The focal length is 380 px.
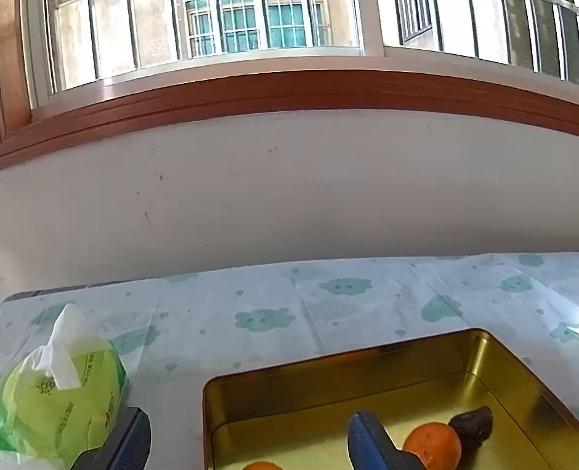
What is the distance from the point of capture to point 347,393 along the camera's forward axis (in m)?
0.276

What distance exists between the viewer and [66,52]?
0.711 m

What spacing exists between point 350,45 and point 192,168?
1.350 feet

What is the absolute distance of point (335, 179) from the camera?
637 millimetres

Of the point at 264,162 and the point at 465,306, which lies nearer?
the point at 465,306

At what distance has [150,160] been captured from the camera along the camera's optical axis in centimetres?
61.7

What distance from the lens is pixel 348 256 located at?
2.224 ft

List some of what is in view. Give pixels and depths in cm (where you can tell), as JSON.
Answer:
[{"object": "green tissue pack", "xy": [61, 406], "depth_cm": 20.3}, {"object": "window", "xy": [308, 3]}, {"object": "dark wrinkled fruit", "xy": [472, 426], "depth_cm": 21.0}]

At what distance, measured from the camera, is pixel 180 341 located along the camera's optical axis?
37.1cm

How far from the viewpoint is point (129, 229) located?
2.140ft

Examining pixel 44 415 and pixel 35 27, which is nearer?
pixel 44 415

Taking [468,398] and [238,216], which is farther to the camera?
[238,216]

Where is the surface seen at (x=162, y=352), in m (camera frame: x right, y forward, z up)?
(-0.127, 0.353, -0.116)

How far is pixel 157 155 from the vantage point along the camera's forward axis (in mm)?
616

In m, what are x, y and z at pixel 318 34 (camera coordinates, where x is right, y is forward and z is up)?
(0.071, 0.744, 0.443)

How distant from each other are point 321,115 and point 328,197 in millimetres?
140

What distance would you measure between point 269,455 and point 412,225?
52.0 centimetres

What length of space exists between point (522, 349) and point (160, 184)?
58.9cm
